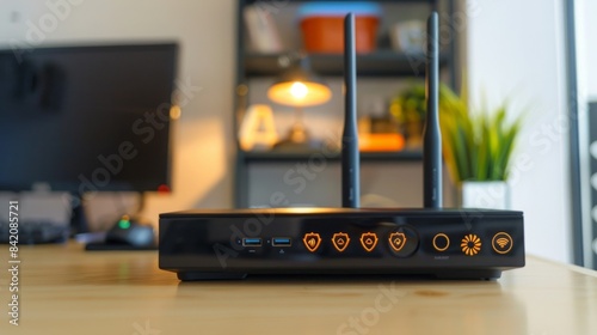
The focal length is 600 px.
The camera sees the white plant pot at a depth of 1.5 meters.
